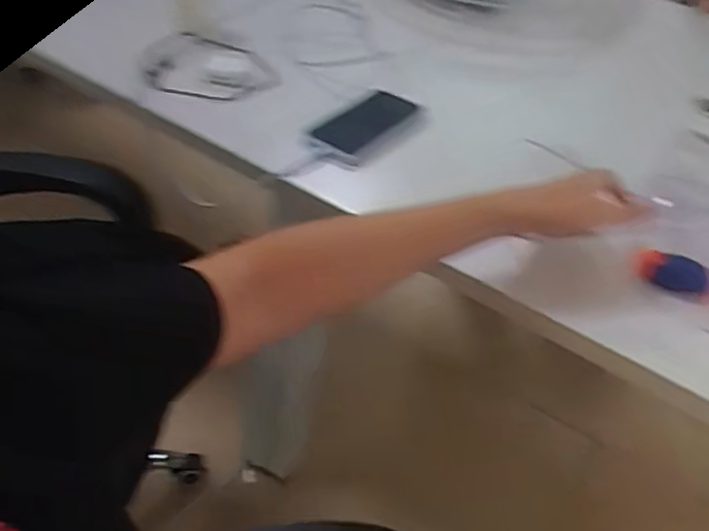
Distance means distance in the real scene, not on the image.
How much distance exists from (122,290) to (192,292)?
0.348 feet

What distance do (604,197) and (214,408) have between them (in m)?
0.863

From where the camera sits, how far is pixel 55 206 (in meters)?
0.866

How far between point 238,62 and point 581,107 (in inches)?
20.63

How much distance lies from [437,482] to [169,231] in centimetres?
110.1

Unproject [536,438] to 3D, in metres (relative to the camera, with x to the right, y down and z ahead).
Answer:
(0.445, 0.422, 1.569)

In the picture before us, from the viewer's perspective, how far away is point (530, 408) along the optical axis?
1.558 metres

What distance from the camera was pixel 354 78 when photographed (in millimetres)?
869

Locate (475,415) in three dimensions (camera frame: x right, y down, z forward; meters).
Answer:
(0.300, 0.370, 1.590)

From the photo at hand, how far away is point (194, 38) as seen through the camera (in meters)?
0.882

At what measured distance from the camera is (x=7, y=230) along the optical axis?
2.836 ft

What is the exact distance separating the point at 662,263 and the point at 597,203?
0.328ft

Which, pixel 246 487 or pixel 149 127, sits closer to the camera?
pixel 149 127

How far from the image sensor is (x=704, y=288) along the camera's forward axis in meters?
0.609

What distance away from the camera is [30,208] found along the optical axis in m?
0.862

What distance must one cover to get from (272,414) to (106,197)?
0.569 metres

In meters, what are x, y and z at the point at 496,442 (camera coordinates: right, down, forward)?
(0.356, 0.445, 1.616)

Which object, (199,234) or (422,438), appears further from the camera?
(422,438)

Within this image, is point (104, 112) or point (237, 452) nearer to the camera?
point (104, 112)

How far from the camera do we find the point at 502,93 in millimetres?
961

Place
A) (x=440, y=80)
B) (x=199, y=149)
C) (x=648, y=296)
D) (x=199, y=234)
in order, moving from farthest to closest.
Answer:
(x=440, y=80), (x=199, y=234), (x=199, y=149), (x=648, y=296)

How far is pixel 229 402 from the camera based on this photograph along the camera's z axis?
1216 mm

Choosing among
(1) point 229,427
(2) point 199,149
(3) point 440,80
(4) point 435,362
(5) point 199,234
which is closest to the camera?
(2) point 199,149
